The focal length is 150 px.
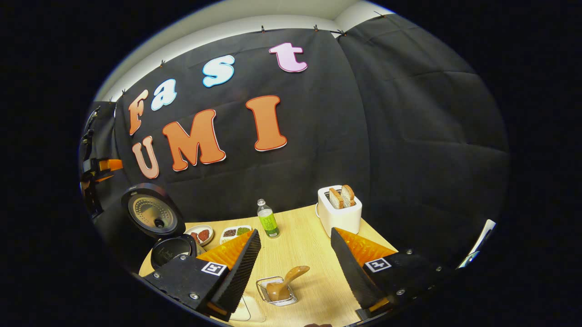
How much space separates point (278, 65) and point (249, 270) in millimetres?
881

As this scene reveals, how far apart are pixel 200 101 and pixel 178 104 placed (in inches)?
6.32

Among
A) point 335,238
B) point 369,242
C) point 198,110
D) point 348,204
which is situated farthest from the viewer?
point 198,110

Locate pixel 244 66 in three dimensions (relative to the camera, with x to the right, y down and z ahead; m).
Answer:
(-0.253, -0.613, 0.567)

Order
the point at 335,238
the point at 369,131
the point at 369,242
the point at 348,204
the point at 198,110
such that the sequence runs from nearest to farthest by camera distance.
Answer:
1. the point at 369,242
2. the point at 335,238
3. the point at 348,204
4. the point at 198,110
5. the point at 369,131

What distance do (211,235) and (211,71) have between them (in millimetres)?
990

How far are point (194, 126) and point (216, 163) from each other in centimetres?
26.2

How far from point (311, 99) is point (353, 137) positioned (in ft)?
1.129

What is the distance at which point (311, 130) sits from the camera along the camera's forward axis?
28.64 inches

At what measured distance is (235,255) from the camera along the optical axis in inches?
3.47

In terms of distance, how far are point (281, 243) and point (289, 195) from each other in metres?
0.348

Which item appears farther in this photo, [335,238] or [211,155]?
[211,155]

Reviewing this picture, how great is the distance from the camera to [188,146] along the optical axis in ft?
2.061

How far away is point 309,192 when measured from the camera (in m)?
0.834

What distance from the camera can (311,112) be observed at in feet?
2.296

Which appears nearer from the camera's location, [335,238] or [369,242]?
[369,242]

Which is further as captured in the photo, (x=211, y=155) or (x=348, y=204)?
(x=211, y=155)

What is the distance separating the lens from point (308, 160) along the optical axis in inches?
30.49

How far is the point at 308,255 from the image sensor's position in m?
0.431

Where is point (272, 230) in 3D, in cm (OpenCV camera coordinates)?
(-8.4, 30.8, 55.6)

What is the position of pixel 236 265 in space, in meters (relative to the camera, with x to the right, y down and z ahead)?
(-0.039, 0.078, 0.073)

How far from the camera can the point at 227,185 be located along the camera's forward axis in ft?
2.431

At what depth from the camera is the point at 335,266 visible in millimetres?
346
